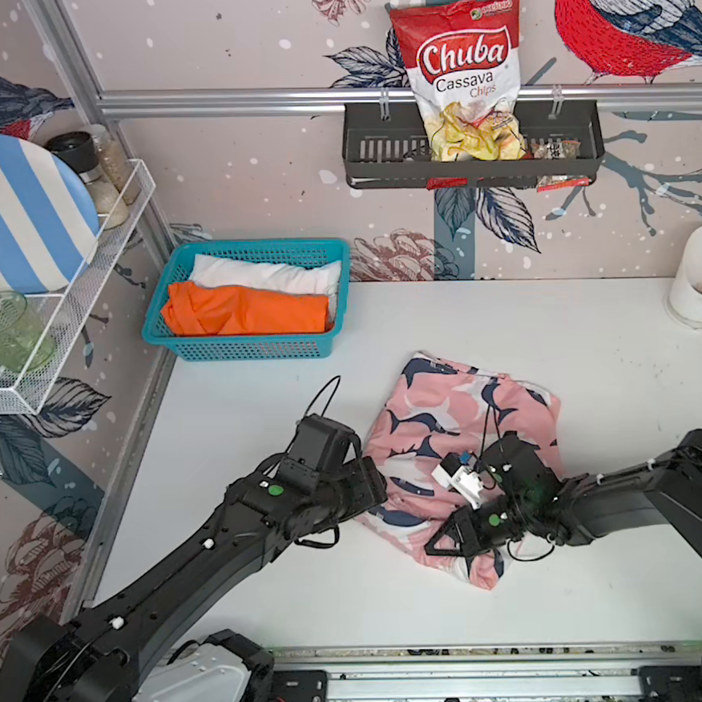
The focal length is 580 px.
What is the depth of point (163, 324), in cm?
107.5
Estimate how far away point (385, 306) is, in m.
1.203
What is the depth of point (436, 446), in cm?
98.5
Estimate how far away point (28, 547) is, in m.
0.817
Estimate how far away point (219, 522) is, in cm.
55.7
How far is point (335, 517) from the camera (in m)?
0.725
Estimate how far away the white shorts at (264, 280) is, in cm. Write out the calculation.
Real size ≈ 30.2 cm
Edges: (188, 276), (339, 285)
Size in pixels = √((339 - 188)² + (285 - 276)²) = 151 px
Distance from the camera = focal length · real size / size in pixels = 580 · 30.2 / 151 = 116.0 cm
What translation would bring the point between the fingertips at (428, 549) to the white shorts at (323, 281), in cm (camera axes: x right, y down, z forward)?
-20.7, -42.1, 27.3
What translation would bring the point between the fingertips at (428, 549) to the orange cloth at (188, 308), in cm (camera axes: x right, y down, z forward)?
-44.6, -36.7, 21.5
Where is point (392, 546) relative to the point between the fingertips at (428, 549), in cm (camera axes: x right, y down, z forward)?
-5.4, -0.1, 0.8
